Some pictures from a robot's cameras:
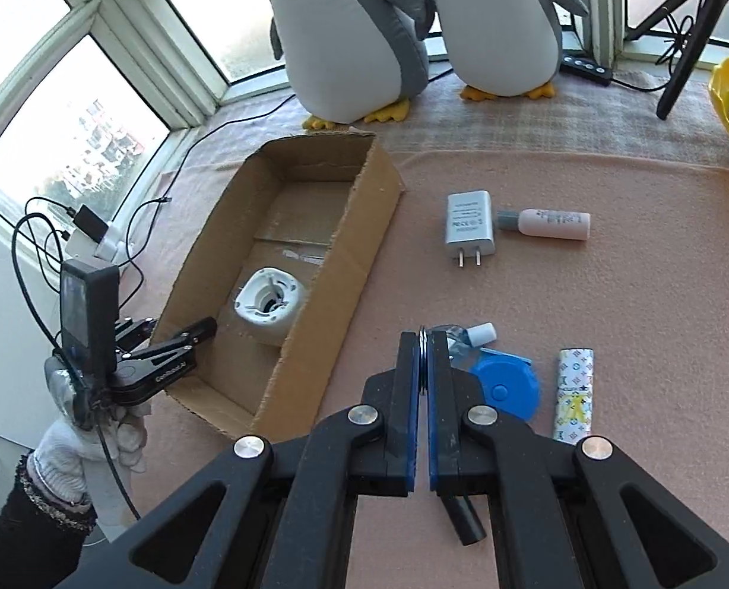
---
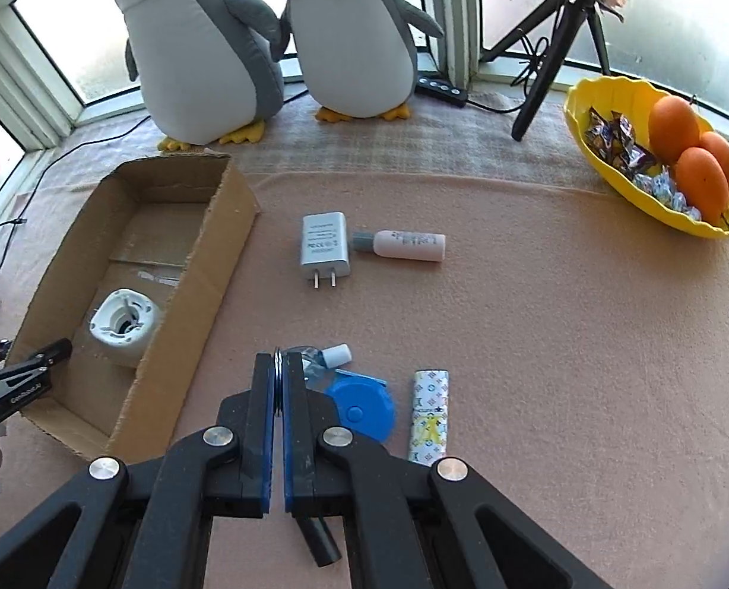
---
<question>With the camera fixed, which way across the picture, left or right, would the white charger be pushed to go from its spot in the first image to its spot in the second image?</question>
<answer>left</answer>
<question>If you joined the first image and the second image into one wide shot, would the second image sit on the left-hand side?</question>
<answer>no</answer>
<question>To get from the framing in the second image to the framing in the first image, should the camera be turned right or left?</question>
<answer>left</answer>
